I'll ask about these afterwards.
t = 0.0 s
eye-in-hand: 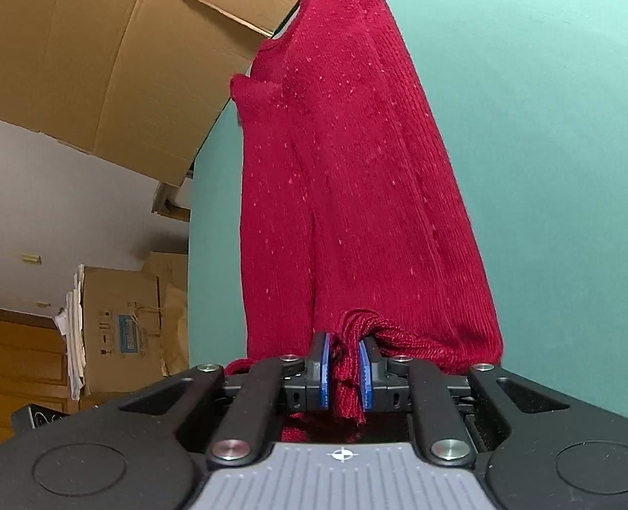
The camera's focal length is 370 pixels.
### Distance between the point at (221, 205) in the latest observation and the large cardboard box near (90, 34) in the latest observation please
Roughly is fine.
~36cm

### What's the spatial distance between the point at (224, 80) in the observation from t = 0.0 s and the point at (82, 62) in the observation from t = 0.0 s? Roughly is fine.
Looks like 26cm.

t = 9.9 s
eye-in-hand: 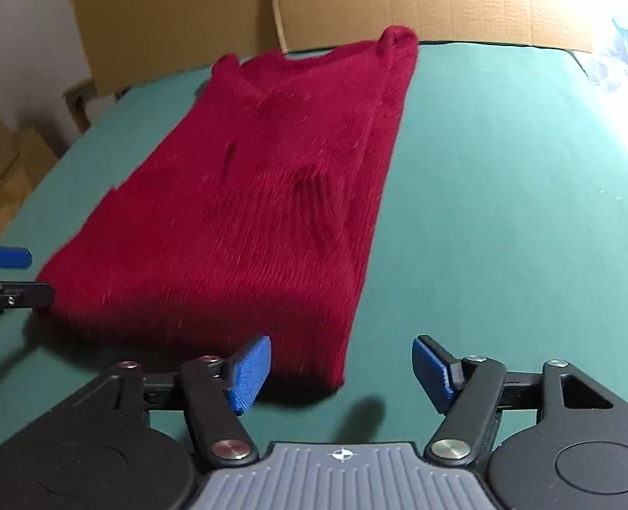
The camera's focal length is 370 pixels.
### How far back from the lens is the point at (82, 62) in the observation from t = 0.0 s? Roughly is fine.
47cm from the camera.

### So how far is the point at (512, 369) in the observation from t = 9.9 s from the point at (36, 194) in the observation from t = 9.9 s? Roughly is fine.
Roughly 59cm.

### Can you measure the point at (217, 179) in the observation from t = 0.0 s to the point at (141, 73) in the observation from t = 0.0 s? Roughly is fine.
They're about 22cm apart.

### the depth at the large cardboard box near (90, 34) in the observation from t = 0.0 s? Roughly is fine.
I'd say 43cm.

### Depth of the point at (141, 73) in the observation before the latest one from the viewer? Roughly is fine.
The point at (141, 73) in the observation before the latest one sits about 50cm away.

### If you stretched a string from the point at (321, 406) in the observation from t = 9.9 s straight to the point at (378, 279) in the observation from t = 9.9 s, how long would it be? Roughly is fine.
My estimate is 10cm.

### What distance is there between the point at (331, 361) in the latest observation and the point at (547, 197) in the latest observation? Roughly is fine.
22cm or so.

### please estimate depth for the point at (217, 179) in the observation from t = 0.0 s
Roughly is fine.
The camera is 53cm from the point at (217, 179) in the observation from t = 0.0 s.

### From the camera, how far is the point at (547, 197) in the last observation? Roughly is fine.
Roughly 26cm.

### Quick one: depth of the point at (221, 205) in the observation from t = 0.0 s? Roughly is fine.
About 49cm from the camera.

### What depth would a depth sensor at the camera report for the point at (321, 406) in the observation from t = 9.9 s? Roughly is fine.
About 20cm.

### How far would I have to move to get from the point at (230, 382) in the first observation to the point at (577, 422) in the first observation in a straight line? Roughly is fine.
About 8cm apart.

